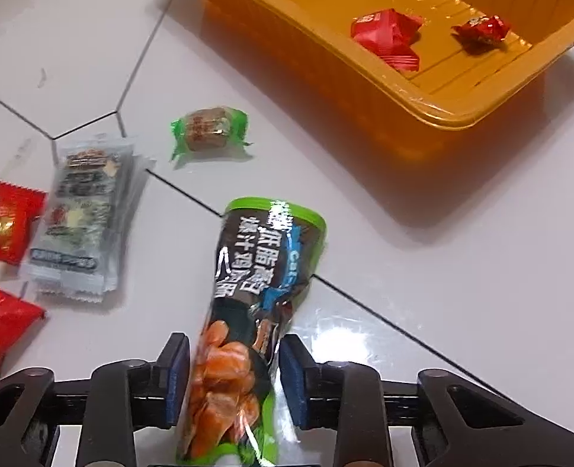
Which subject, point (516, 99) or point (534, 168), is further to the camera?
point (516, 99)

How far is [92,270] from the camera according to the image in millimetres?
178

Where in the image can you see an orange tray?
[294,64]

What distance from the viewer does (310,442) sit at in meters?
0.16

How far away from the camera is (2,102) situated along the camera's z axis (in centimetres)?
27.2

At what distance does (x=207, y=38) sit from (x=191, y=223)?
15.1 cm

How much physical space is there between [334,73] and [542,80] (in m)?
0.16

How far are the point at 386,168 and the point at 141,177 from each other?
0.13m

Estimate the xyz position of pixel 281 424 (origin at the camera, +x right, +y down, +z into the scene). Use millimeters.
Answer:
(-1, 75, 163)

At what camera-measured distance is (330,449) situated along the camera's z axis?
0.514 feet

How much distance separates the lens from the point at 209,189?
22.0 centimetres

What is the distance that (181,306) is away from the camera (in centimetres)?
19.0

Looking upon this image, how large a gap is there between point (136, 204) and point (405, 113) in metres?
0.14

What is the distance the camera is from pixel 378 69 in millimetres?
162

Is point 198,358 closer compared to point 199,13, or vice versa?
point 198,358

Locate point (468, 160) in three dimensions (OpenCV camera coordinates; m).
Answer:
(0.098, -0.039, 0.223)

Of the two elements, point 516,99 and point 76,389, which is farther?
point 516,99

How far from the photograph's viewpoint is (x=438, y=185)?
216 mm
